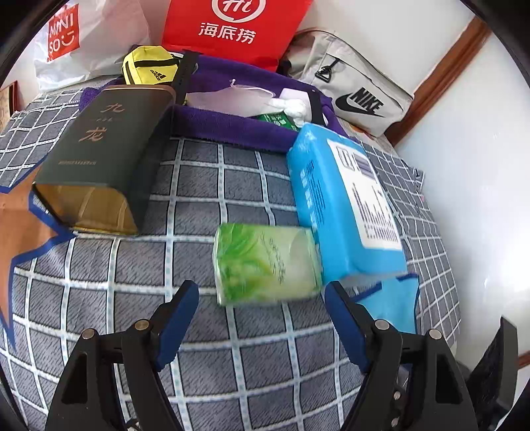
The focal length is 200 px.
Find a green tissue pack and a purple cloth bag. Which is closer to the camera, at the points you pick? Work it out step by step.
Green tissue pack: at (260, 264), depth ≈ 13.6 cm
Purple cloth bag: at (214, 75), depth ≈ 26.9 cm
Comparison: 13.6 < 26.9
Answer: green tissue pack
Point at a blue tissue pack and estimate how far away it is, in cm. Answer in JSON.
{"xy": [339, 195], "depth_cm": 14.8}
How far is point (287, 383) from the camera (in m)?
0.122
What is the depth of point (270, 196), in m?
0.199
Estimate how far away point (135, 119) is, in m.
0.104
